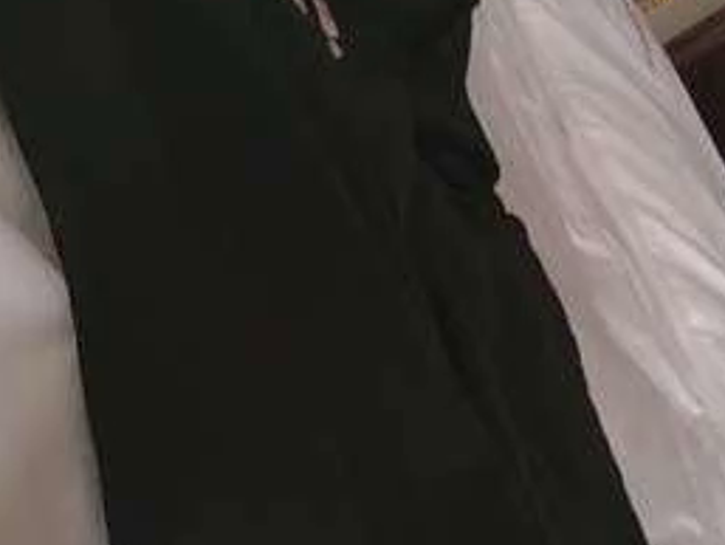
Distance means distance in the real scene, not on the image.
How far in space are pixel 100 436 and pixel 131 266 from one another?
0.050 meters

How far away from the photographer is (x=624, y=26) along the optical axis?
4.480 feet

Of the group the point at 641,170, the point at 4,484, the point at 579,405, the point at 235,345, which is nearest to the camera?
the point at 4,484

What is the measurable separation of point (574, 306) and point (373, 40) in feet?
0.843

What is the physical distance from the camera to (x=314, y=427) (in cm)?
30.0

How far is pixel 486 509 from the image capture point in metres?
0.344

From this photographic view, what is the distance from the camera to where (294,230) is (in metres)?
0.350

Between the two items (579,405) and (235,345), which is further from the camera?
(579,405)

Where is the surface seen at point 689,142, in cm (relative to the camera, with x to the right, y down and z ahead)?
(34.9, -13.6, 123.2)

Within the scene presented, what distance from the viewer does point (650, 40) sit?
1.423m

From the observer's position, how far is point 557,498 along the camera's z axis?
0.491 meters

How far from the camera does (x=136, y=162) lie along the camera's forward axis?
0.295 metres

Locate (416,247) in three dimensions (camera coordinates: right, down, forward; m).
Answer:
(0.024, -0.011, 0.525)

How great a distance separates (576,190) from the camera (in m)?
1.038

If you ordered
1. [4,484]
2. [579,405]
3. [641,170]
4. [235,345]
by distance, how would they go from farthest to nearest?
[641,170] → [579,405] → [235,345] → [4,484]

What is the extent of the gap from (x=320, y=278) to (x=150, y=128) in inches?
2.76

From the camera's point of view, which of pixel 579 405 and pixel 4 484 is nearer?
pixel 4 484

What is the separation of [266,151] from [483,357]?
0.164 metres

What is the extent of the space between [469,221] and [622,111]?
635 mm

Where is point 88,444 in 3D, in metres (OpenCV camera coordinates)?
(-0.060, 0.038, 0.239)

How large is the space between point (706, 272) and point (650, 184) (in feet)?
0.383

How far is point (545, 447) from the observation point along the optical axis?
1.679 feet

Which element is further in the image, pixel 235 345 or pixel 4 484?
pixel 235 345
